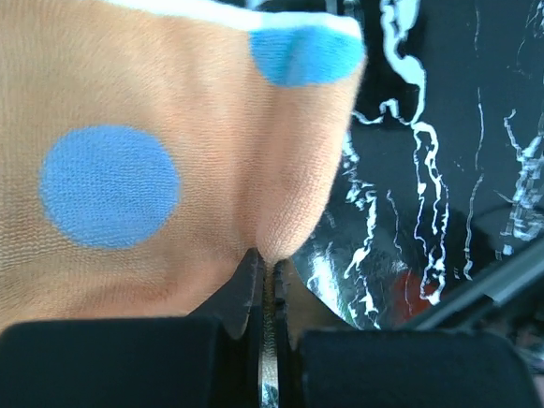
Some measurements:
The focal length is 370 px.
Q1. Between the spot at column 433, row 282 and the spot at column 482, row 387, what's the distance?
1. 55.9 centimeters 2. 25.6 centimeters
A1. 2

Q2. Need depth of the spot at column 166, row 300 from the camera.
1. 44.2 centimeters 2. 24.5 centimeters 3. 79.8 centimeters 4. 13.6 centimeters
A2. 4

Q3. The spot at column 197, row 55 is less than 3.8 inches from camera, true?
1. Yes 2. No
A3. 2

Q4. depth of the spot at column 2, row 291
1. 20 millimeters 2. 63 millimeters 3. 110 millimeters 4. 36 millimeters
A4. 3

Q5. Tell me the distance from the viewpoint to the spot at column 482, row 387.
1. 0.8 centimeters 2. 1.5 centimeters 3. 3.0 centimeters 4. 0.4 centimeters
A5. 3

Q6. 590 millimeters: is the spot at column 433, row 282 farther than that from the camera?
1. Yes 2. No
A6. 2

